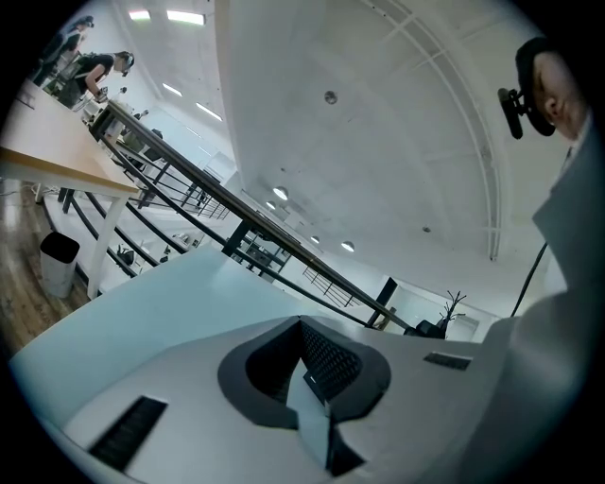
- I'm trying to tell which is farther from the camera, point x=267, y=194 or point x=385, y=292.
- Point x=267, y=194.
- Guess how far point x=304, y=222 is from the lens. Answer in m.
- 6.92 metres.
- dist point x=280, y=114 to point x=385, y=292, in m?
- 6.28 metres.
- In terms of depth, which comes first from the camera: point x=280, y=114 or point x=401, y=133?
- Point x=401, y=133.
- Quick one: depth of point x=369, y=151, in m?
- 2.48 metres.
- How far into the scene is point x=375, y=148, counting from the camera, in m?
- 2.35 metres.
- Not the pixel distance, the real one: how far is point x=369, y=151 from point x=304, y=222, in m?
- 4.69 metres.
